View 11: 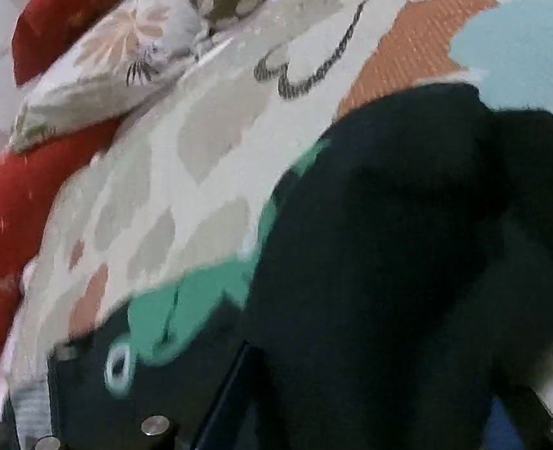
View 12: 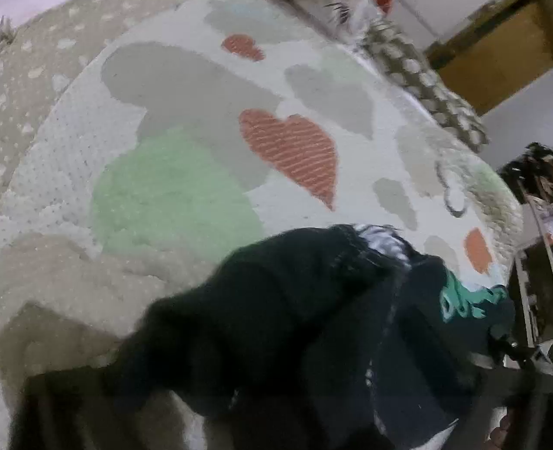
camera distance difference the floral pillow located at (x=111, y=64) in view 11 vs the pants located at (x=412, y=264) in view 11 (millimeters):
457
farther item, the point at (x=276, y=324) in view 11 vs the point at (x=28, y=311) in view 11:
point at (x=28, y=311) in view 11
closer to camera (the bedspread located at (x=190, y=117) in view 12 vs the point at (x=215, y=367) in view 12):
point at (x=215, y=367) in view 12
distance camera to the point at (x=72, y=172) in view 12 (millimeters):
102
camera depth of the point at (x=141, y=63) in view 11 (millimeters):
549
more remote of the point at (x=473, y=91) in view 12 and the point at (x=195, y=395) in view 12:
point at (x=473, y=91) in view 12
